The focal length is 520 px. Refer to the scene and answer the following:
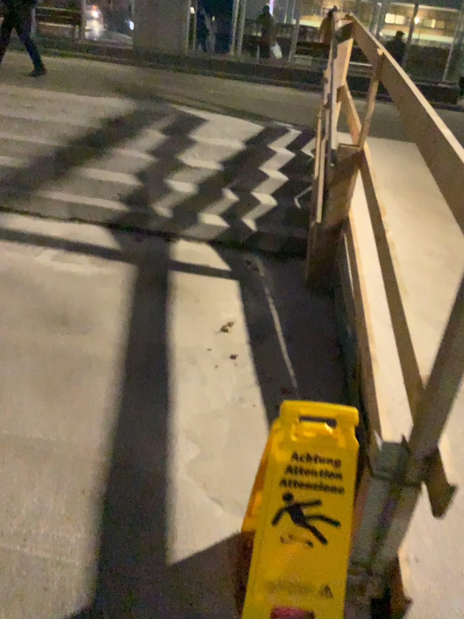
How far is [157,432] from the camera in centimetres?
213

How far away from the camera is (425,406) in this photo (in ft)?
3.97

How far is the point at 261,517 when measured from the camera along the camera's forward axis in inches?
52.6

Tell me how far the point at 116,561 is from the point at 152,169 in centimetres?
382

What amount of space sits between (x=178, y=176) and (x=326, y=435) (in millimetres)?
3729

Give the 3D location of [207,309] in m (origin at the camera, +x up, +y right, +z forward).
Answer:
(-0.04, -0.15, 3.27)

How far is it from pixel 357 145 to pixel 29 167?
3.21m

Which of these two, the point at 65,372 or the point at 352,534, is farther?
the point at 65,372

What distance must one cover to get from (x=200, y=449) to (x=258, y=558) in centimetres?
72

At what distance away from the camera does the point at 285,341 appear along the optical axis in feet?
9.78

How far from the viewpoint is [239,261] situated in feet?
13.3

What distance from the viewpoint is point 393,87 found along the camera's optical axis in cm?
231

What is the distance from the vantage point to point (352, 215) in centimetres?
327

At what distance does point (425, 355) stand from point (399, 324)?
0.74 m

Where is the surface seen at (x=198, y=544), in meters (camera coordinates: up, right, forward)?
(-0.77, -0.10, 1.65)

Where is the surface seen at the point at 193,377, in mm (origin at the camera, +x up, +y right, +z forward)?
(-365, -185, 2547)

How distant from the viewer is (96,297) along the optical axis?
10.5ft

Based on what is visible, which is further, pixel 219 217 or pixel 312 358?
pixel 219 217

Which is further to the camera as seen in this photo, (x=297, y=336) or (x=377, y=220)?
(x=297, y=336)

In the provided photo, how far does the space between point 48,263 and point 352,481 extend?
106 inches

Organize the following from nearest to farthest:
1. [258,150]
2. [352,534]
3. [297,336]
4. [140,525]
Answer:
1. [352,534]
2. [140,525]
3. [297,336]
4. [258,150]

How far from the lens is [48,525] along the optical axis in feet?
5.40

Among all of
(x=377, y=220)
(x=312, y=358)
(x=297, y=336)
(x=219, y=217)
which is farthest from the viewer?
(x=219, y=217)
